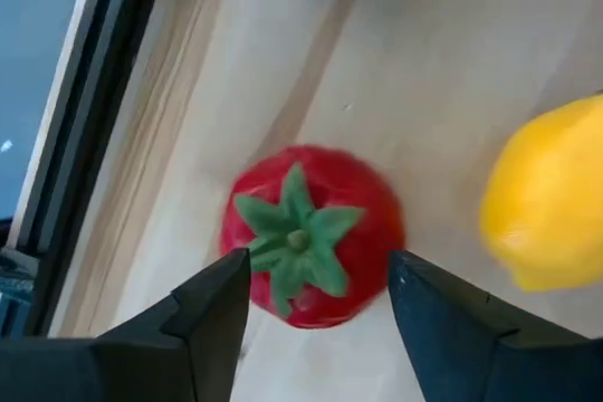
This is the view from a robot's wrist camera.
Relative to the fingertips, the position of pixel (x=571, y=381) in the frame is lower.
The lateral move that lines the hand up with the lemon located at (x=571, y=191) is 7.4 cm to the right.
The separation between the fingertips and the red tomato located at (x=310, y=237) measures 1.0 cm.
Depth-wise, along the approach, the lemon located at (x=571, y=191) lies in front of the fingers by 0.6 cm.
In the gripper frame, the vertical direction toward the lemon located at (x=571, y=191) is up.
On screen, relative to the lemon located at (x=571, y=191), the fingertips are lower.
